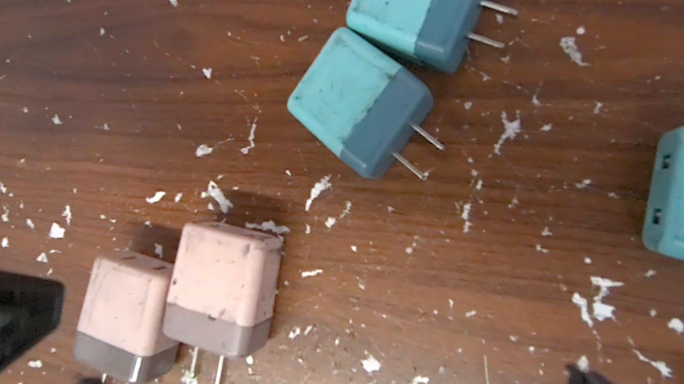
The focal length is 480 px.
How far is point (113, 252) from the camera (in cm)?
23.7
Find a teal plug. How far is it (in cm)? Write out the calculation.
Pixel: (360, 101)
Edges: (339, 156), (407, 71)
Size in the image = √((407 − 339)² + (156 − 71)²) = 109 px
Real size ≈ 4.0 cm
Distance from the camera = focal length × real size ÷ size in the image = 480 × 4.0 ÷ 109 = 17.6 cm
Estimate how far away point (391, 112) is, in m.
0.183
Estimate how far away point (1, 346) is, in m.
0.142
